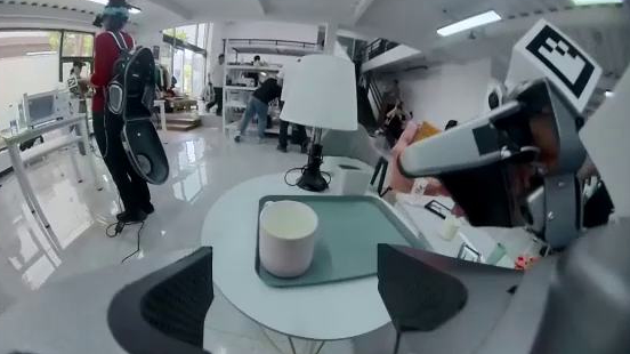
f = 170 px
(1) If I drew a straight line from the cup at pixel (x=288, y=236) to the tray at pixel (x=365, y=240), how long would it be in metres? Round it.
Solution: 0.21
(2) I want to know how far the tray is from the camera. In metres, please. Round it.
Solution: 0.32
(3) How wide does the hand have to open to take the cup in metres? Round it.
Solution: 0.07
